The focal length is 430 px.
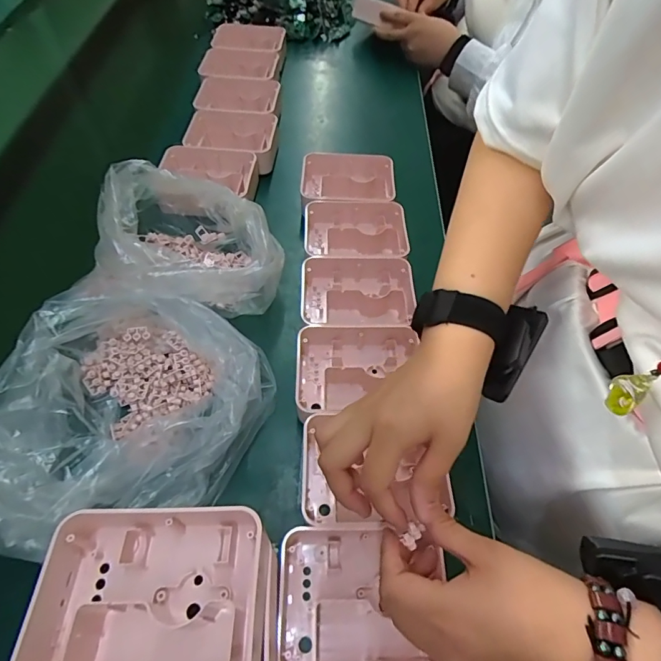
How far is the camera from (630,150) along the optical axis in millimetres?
212

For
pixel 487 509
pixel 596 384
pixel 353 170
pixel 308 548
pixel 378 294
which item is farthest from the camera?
pixel 353 170

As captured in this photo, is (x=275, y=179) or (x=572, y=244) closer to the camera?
(x=572, y=244)

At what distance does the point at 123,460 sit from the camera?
340 mm

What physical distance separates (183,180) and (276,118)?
215 millimetres

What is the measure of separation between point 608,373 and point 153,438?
345mm

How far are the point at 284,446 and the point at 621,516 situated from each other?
28.1 cm

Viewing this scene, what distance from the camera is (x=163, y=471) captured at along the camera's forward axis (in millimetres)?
357

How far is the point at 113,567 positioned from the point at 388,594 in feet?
0.601

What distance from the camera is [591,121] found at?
8.70 inches

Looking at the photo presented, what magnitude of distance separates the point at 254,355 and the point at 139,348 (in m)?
0.124

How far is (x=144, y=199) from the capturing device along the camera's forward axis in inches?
20.34

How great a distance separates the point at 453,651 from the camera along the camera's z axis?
0.216 meters

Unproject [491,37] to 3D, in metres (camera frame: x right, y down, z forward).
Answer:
(0.299, -0.544, 0.791)

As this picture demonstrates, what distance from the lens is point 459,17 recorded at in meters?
0.937

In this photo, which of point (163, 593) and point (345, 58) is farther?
point (345, 58)

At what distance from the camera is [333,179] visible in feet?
1.925

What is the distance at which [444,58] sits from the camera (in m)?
0.798

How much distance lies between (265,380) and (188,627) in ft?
0.753

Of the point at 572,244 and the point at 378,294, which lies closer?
the point at 572,244

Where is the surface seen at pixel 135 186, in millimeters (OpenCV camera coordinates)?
(-227, -168, 496)

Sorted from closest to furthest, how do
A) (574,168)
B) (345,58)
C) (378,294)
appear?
(574,168) < (378,294) < (345,58)

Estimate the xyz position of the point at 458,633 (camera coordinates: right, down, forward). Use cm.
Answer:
(6.5, 15.3, 21.5)
